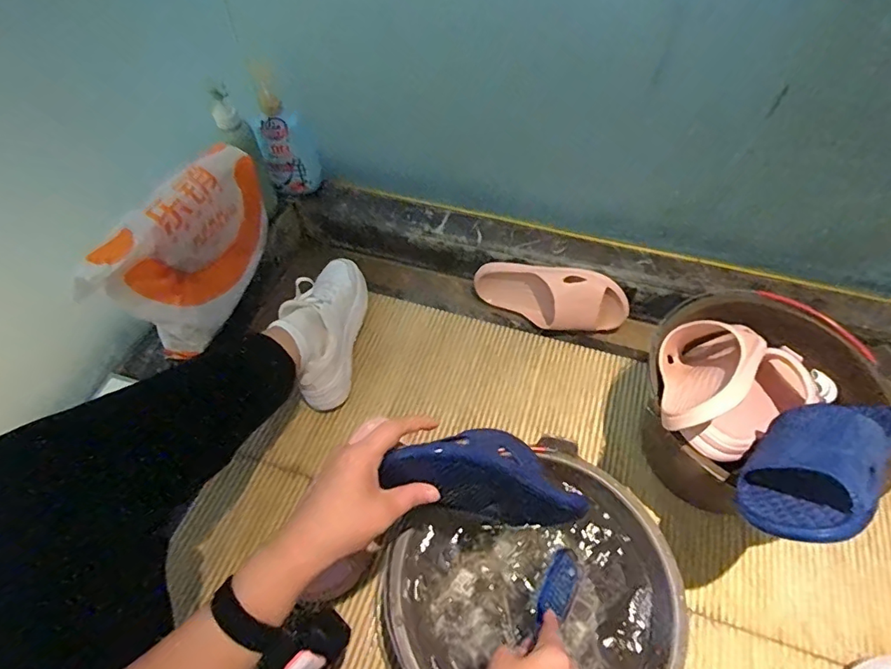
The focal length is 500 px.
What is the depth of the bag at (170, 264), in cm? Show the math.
Opposite edges: (246, 153), (132, 316)
Actual size ≈ 28.1 cm
Size in the image = sqrt((246 - 132)^2 + (316 - 153)^2) = 199 px
Depth = focal length * actual size / size in the image = 500 * 28.1 / 199 = 70.6 cm
